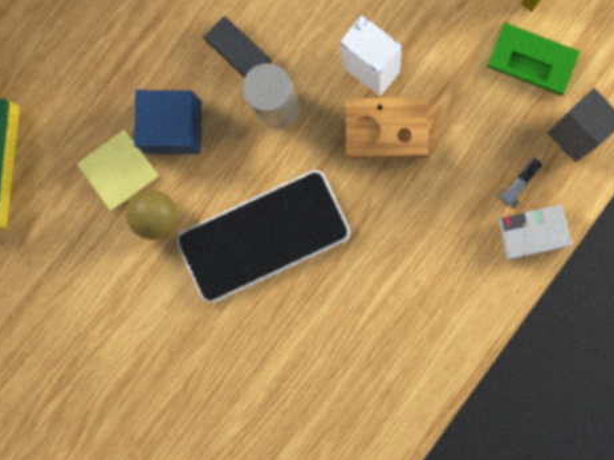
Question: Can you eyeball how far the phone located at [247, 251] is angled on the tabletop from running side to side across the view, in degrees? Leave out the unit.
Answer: 25

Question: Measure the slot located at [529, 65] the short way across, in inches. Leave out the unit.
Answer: 0.6

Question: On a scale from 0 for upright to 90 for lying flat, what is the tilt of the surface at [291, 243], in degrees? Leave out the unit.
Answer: 90

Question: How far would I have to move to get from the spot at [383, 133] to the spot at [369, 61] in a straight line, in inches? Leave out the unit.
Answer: 3.5

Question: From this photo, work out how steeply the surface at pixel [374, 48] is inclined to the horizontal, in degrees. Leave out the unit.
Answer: 0

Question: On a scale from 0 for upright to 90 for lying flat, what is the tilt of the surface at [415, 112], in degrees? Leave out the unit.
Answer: 90

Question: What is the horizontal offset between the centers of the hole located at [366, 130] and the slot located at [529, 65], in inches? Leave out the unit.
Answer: 6.1

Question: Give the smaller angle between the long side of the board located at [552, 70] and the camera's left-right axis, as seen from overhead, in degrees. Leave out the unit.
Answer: 22

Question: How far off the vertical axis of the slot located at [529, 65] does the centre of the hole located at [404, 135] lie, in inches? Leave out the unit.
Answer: 5.0

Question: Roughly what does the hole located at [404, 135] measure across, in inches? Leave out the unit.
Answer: 0.5

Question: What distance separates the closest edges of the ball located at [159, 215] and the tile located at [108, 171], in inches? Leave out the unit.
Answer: 0.4

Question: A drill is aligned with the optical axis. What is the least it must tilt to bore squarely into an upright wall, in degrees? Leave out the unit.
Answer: 84

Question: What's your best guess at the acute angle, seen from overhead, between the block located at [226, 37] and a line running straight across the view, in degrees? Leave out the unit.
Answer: 44

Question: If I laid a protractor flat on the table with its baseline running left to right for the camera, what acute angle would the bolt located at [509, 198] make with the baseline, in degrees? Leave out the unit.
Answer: 50

